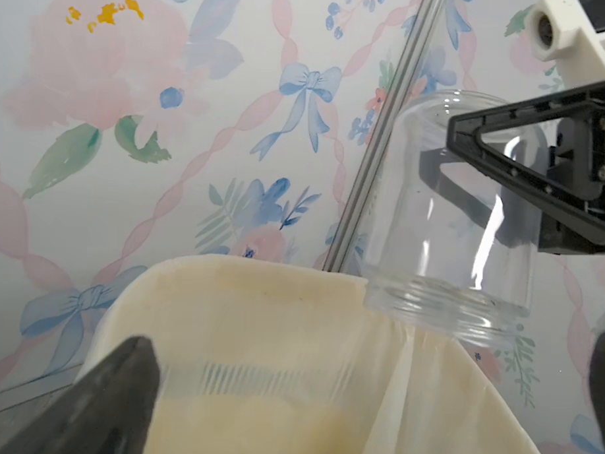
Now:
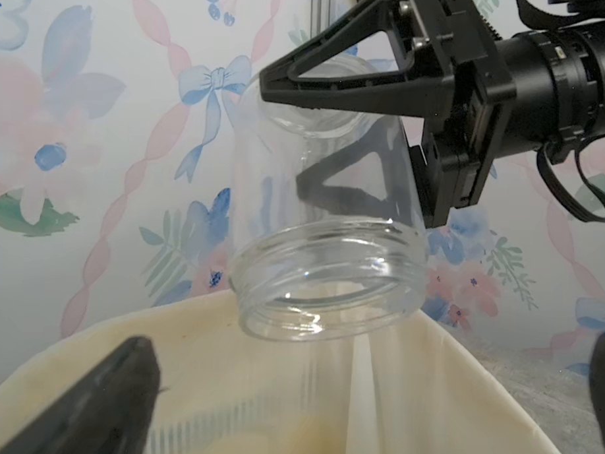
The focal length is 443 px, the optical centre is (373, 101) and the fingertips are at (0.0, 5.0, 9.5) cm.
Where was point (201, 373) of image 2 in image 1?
[266, 331]
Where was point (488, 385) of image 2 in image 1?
[524, 444]
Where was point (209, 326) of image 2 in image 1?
[286, 295]
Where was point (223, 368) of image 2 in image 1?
[284, 336]
